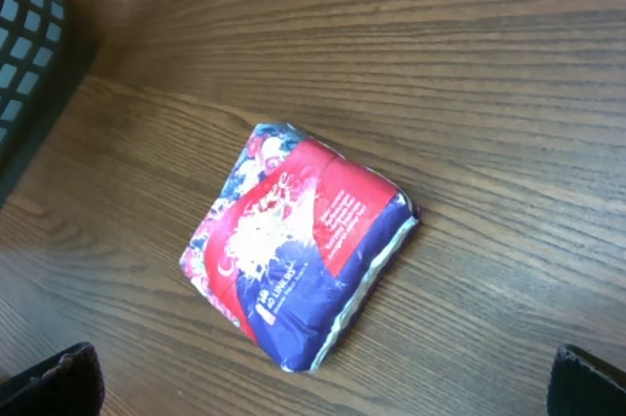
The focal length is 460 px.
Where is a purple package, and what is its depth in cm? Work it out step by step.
Pixel: (305, 228)
Edges: (235, 325), (345, 161)
Size in the image = √((345 − 235)² + (325 − 161)²) = 197 px
Actual size ≈ 13.0 cm
Depth = focal length × actual size / size in the image = 460 × 13.0 / 197 = 30.4 cm
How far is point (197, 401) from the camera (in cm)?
37.8
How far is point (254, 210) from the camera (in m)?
0.302
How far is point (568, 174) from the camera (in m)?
0.272
